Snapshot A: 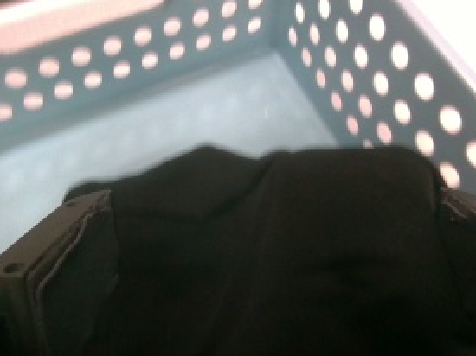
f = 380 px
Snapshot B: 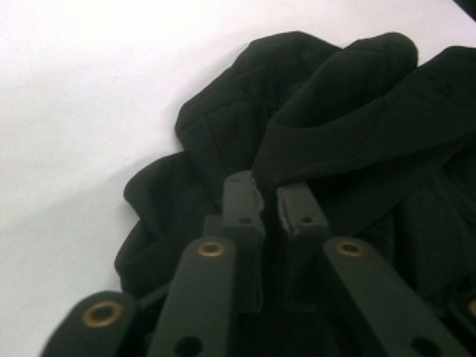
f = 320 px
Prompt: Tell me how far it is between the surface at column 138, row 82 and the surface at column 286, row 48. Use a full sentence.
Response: The distance of the surface at column 138, row 82 from the surface at column 286, row 48 is about 9.4 cm.

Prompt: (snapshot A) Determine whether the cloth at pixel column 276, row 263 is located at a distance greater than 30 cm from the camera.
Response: No.

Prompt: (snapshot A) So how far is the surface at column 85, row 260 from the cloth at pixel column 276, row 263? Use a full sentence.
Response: The real-world distance between the surface at column 85, row 260 and the cloth at pixel column 276, row 263 is approximately 9.1 cm.

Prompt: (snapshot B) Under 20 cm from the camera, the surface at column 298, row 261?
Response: Yes.

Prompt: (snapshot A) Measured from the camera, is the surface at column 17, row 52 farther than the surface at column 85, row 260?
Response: Yes.

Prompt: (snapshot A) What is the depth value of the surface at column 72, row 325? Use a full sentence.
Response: Looking through the camera, the surface at column 72, row 325 is about 7.2 cm away.

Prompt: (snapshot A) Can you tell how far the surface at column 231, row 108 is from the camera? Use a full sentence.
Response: The surface at column 231, row 108 has a depth from the camera of 20.5 cm.

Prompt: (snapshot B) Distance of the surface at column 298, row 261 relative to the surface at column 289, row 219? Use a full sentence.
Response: Going straight from the surface at column 289, row 219 to the surface at column 298, row 261 covers 1.1 cm.

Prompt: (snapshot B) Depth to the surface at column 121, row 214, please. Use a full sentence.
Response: In camera coordinates, the surface at column 121, row 214 has a depth of 14.0 cm.

